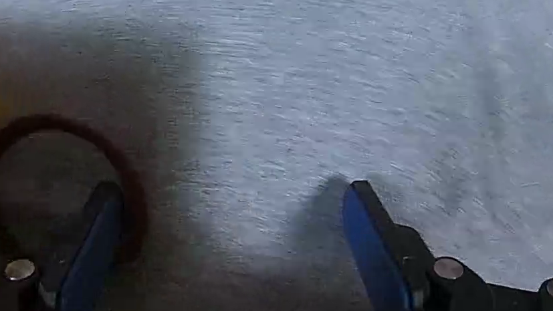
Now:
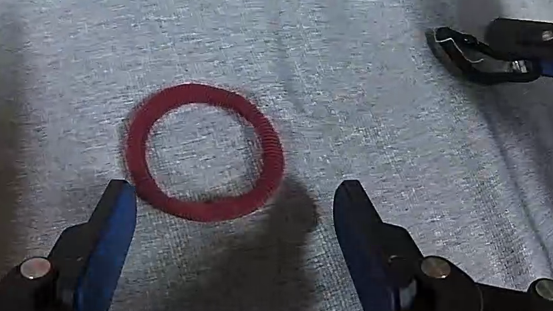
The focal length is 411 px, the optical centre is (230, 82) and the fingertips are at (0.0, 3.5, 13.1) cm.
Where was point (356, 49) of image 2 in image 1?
[542, 138]
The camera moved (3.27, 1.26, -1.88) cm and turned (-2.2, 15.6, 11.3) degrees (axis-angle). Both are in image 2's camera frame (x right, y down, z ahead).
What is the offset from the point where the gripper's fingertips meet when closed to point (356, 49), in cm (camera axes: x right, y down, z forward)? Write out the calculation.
Match in image 1: (542, 138)
Lens distortion: too large to triangulate
Depth by eye ≈ 17.9 cm
Right of the camera ≈ 5.7 cm
Down from the camera ≈ -1.5 cm
Offset = (right, down, depth) - fingertips = (5.7, -1.5, 17.9) - (0.0, 3.5, 13.1) = (5.7, -5.0, 4.8) cm
Between the fingers? no
